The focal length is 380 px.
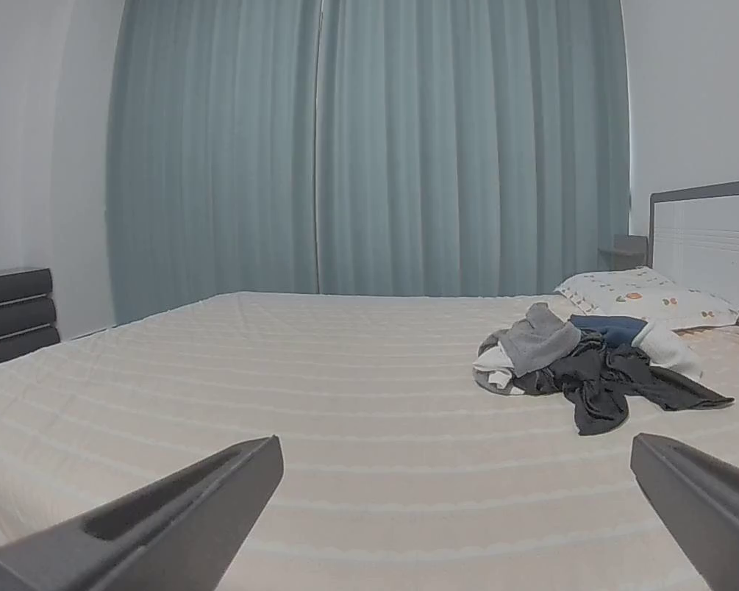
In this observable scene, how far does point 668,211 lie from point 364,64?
1688 millimetres

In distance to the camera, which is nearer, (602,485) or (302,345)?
(602,485)

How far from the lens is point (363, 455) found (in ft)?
1.79

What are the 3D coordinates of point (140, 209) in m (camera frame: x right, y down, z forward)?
(-1.560, -0.533, 2.411)

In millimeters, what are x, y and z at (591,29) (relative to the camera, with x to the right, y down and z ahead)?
(1132, -1427, 1511)

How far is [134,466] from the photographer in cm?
51.1

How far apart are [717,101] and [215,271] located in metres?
2.60

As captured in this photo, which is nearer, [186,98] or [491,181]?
[491,181]

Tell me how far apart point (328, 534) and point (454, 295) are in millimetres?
1677

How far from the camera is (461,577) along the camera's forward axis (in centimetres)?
31.9

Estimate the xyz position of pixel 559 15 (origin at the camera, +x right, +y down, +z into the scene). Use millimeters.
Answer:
(954, -1505, 1541)

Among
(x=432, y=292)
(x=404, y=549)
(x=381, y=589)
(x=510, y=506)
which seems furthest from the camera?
(x=432, y=292)

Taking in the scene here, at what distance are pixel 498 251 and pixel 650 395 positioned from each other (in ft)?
4.54

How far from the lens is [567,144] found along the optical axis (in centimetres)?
168.6

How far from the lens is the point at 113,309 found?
2.62 m

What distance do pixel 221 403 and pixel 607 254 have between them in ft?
6.14

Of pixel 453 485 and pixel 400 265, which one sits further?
pixel 400 265

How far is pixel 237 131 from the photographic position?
6.974ft

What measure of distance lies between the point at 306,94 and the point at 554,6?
1458 mm

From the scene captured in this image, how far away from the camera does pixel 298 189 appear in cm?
209.1

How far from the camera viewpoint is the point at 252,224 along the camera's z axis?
7.240ft

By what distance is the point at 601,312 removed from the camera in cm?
104.9

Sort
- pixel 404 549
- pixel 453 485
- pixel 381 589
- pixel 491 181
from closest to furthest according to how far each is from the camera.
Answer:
1. pixel 381 589
2. pixel 404 549
3. pixel 453 485
4. pixel 491 181
